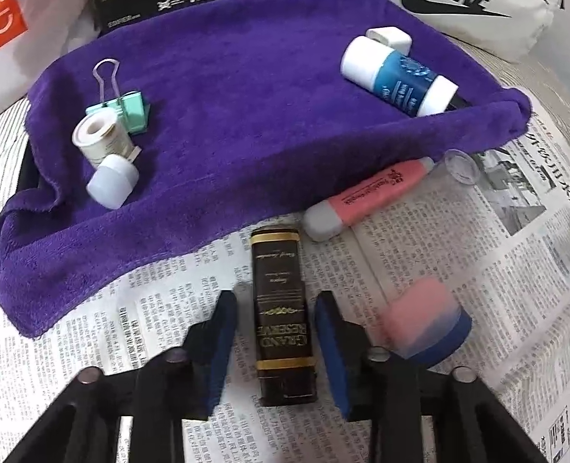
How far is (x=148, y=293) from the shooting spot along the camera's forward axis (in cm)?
12.7

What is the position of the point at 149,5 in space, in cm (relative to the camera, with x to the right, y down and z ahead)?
(-15.7, -26.5, 24.0)

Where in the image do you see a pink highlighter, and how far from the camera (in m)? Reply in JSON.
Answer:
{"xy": [361, 198], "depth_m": 0.138}

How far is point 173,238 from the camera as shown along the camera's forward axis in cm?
12.3

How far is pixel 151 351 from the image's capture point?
0.377ft

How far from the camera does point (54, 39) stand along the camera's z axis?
187mm

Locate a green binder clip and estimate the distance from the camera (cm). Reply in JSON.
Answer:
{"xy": [127, 107], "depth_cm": 15.6}

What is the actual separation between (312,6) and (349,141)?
0.688 ft

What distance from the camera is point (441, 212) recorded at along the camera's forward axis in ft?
0.495

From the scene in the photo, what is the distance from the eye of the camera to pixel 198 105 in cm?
17.6

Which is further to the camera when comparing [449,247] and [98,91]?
[98,91]

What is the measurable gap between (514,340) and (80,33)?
472 mm

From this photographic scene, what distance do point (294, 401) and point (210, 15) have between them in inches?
11.35

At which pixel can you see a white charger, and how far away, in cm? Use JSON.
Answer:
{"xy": [387, 38], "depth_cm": 18.5}

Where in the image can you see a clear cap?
(462, 167)

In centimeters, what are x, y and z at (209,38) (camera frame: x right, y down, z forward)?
(-6.6, -17.3, 21.6)

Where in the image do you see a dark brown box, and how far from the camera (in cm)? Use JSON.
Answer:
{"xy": [280, 323], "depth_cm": 11.3}

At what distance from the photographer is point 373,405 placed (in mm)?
63

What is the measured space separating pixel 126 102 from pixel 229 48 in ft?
0.353

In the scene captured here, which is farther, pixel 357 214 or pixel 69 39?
pixel 69 39

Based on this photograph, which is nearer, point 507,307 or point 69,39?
point 507,307

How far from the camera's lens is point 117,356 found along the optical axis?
11.2 cm

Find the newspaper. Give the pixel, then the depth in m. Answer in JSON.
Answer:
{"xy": [495, 275], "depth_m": 0.133}
